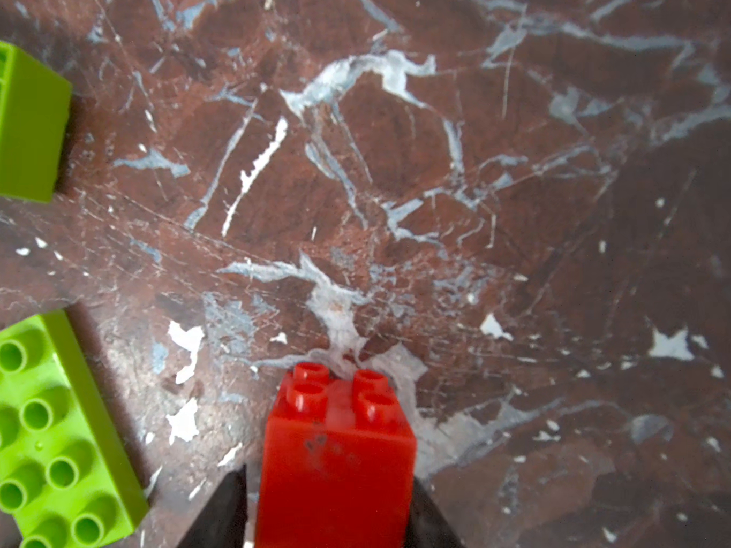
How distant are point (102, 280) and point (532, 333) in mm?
126

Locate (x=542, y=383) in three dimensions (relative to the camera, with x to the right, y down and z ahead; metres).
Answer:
(0.050, 0.030, 0.112)

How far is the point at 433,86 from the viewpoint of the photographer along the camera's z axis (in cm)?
10.5

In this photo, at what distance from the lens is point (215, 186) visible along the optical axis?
100 mm

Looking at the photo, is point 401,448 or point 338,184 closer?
point 401,448

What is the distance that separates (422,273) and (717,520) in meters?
0.109

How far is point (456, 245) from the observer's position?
10.8 cm

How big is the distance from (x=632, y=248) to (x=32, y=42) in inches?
7.02

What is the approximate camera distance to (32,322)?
0.284ft

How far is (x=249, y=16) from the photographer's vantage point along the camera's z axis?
9.9 cm

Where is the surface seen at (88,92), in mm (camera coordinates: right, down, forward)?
(-79, -49, 95)

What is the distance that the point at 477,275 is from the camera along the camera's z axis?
0.356ft

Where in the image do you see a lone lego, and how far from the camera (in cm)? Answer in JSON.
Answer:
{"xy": [337, 437], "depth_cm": 7.5}

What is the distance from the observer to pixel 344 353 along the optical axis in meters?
0.106

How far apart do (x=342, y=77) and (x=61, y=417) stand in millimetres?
117

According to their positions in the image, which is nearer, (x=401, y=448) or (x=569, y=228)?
(x=401, y=448)

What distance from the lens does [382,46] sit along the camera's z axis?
0.103 m
